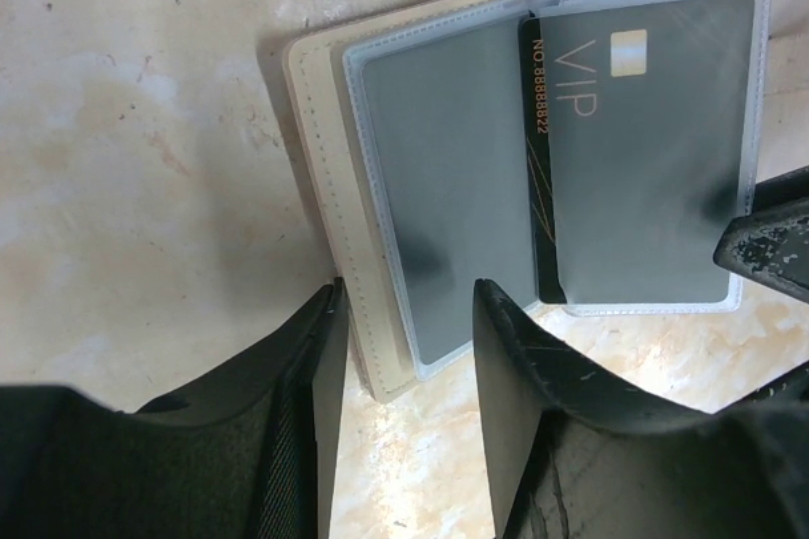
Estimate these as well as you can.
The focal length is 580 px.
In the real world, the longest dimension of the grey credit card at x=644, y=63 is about 3.2 inches.
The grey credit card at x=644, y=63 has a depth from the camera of 5.5 inches.
